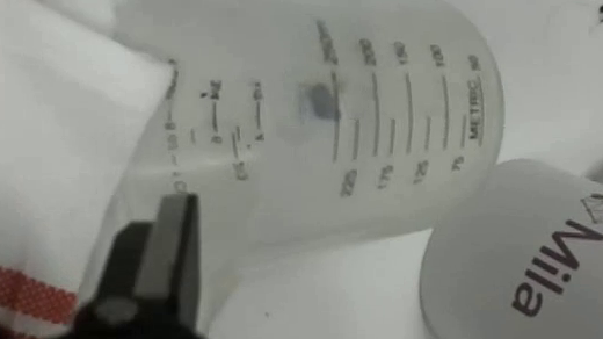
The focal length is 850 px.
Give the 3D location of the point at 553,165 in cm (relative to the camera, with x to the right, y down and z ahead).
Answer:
(9.8, -0.2, 33.6)

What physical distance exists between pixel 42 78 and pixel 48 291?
0.06 m

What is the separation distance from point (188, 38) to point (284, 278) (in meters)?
0.09

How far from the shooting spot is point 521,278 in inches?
11.13

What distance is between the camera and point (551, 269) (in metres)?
0.28

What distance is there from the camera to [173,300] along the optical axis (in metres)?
0.12

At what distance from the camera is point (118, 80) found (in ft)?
0.75

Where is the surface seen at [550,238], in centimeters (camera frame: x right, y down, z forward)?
(8.1, 2.2, 28.4)

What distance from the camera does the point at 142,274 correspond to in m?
0.13

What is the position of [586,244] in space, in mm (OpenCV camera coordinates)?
(89, 23, 274)

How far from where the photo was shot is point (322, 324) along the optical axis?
0.30 metres

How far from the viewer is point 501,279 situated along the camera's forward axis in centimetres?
28.8

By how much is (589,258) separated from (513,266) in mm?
26

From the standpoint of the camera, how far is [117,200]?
24.5cm

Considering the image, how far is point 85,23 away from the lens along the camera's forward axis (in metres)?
0.23
